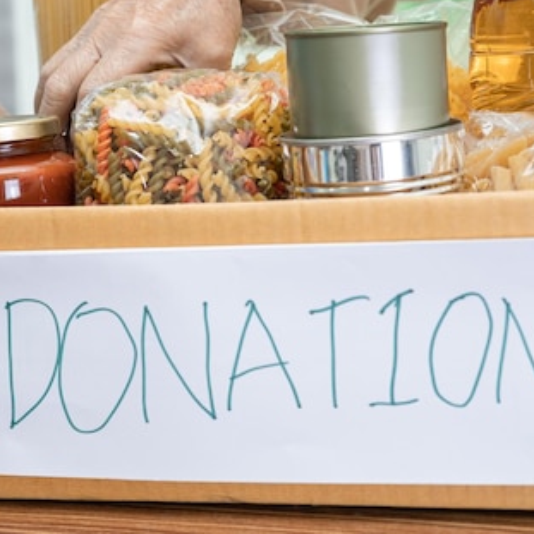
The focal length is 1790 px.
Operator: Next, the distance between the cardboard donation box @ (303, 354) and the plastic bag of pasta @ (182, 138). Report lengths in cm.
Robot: 13.7cm
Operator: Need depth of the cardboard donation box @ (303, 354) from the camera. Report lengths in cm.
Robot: 88.5cm
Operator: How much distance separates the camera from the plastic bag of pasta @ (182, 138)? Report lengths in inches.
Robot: 37.1in
